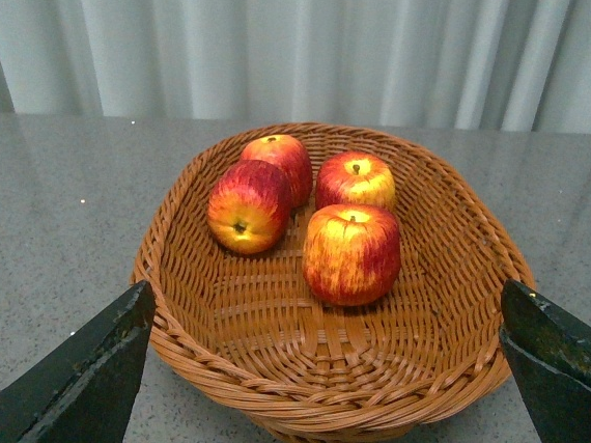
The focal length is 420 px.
Find the distance between the apple basket at pixel (317, 370) and the camera.
Answer: Roughly 9.7 inches.
Give the depth of the red apple at pixel (354, 177) relative to the camera.
Answer: Roughly 13.4 inches.
Along the gripper's own up/down axis, how far is the apple basket at pixel (317, 370) from the gripper's pointing line?
Answer: Down: 5.6 inches.
Which way is the red apple at pixel (354, 177) from the fingertips, left or right, and how far?
Answer: Right: 1.9 inches.
